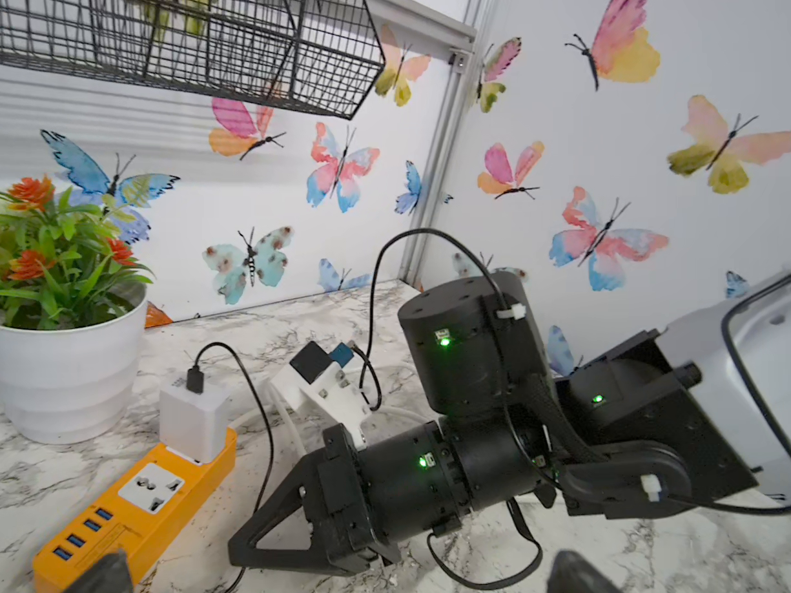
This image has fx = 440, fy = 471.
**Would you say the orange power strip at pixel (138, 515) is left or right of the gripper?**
Left

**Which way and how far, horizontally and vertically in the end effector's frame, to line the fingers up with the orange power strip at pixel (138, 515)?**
Left by 13.0 cm, then down by 15.3 cm

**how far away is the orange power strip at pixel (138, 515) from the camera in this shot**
29.2 cm

